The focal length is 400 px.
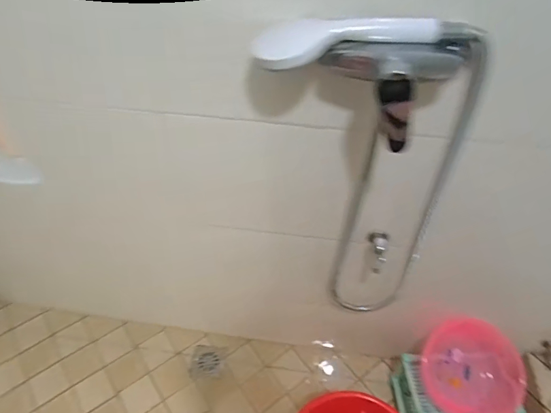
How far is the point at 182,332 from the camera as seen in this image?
1.367 m

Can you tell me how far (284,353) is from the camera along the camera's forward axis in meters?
1.316

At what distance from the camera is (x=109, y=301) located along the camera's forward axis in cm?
134.5

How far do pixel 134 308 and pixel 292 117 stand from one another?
98.6 cm

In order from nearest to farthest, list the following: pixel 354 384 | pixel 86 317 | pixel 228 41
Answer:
pixel 228 41 < pixel 354 384 < pixel 86 317

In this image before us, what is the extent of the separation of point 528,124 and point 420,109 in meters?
0.489

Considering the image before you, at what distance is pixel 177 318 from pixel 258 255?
0.369 meters

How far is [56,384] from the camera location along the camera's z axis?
4.079 ft

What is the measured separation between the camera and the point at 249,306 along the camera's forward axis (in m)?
1.439

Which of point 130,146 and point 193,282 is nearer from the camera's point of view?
point 130,146

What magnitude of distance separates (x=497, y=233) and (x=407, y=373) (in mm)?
448

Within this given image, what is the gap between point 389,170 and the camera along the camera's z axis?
32.02 inches

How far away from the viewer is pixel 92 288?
1304mm

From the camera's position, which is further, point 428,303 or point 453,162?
point 428,303

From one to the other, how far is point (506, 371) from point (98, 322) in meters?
1.267

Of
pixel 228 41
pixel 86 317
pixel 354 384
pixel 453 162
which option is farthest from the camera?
pixel 86 317

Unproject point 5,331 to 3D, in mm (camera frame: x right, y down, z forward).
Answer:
(-927, 430, 1354)

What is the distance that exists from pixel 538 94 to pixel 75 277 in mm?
1387

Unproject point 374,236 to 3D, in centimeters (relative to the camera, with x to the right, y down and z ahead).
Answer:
(21.2, 6.4, 84.6)

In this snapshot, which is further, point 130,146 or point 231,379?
point 231,379

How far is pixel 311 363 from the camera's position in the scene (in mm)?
1289

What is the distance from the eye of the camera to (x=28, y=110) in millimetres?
850

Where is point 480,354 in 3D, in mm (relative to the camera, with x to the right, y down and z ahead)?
(553, 400, 1058)
